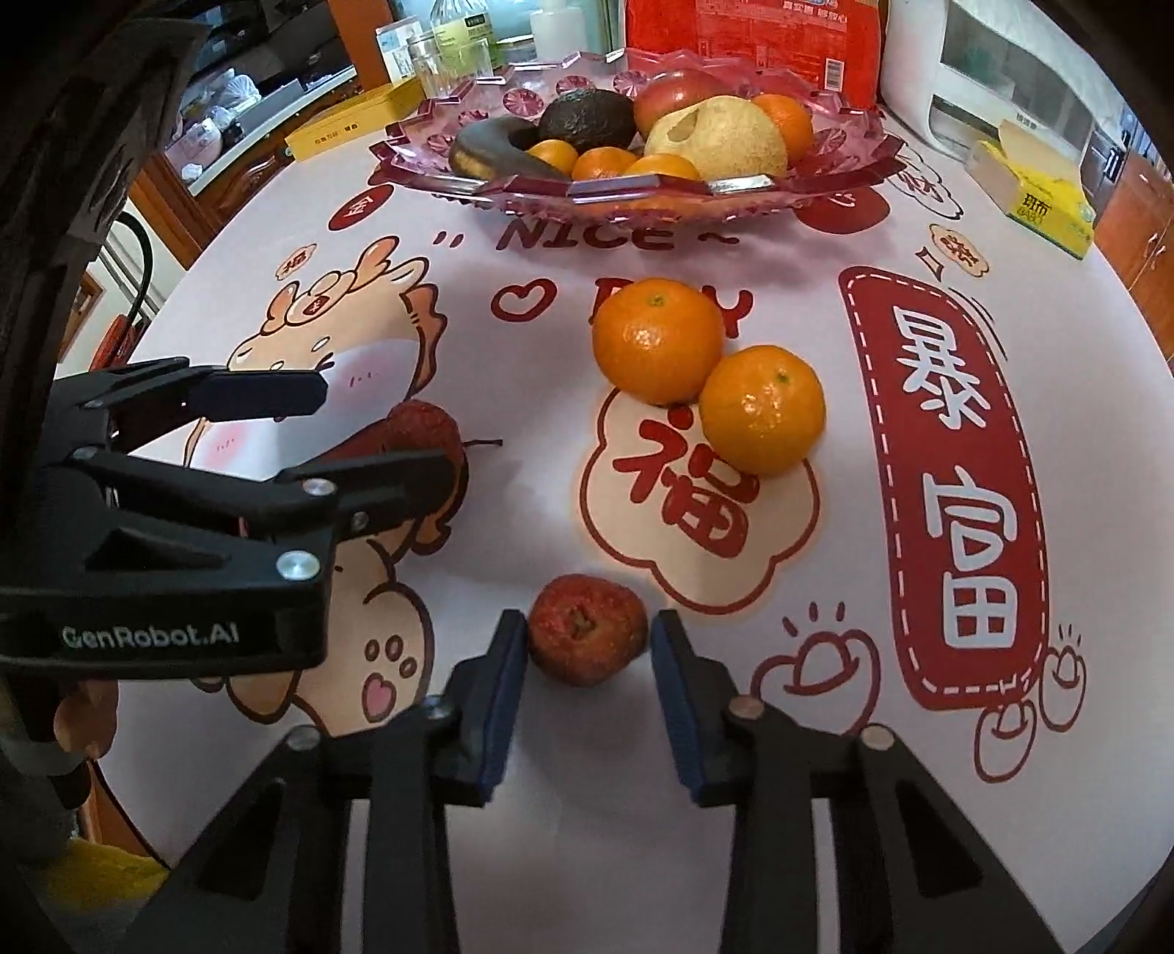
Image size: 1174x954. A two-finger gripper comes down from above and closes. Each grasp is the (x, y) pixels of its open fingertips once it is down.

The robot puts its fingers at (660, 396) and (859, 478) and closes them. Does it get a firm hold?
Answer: No

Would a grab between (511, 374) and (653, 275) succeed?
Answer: No

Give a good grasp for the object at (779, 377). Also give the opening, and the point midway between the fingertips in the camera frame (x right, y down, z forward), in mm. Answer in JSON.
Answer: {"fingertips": [[655, 445], [748, 340]], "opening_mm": 60, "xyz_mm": [41, -41, 147]}

